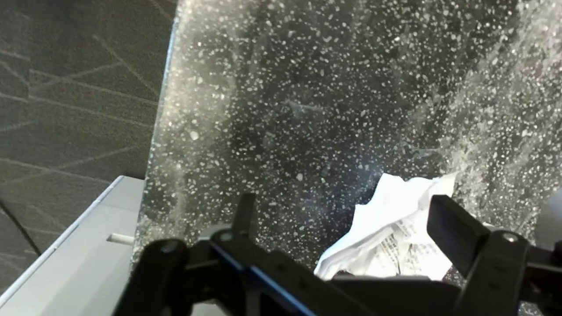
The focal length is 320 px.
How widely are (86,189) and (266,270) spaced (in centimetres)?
120.7

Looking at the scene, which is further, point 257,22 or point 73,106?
point 73,106

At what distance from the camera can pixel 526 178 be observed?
231 mm

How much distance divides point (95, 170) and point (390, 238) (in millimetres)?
1115

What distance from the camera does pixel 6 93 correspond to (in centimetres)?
96.7

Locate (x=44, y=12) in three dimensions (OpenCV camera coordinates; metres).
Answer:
(-0.667, -0.415, 0.903)

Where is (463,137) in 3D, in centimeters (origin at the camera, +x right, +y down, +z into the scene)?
(12.1, -1.5, 21.5)

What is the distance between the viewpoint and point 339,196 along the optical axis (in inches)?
8.78

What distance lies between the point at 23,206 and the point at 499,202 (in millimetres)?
1351

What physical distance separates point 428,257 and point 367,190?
2.20 inches

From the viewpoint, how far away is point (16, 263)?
3.836 feet

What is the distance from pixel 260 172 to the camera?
212 mm

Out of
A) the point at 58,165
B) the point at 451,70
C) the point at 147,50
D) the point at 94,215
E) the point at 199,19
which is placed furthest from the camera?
the point at 58,165

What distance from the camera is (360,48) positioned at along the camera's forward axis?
0.190 meters

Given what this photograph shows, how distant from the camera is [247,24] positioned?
0.180m

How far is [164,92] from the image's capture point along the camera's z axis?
19.0 cm

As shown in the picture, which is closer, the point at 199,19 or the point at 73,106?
the point at 199,19

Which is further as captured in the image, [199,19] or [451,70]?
[451,70]

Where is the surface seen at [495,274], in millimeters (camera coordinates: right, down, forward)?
(59, 32, 89)

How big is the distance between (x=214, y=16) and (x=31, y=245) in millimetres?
1352

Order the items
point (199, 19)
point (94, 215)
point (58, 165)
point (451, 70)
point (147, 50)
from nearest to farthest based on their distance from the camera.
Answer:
point (199, 19) < point (451, 70) < point (94, 215) < point (147, 50) < point (58, 165)

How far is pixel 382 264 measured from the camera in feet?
0.657

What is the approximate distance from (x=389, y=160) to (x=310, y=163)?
0.054 m
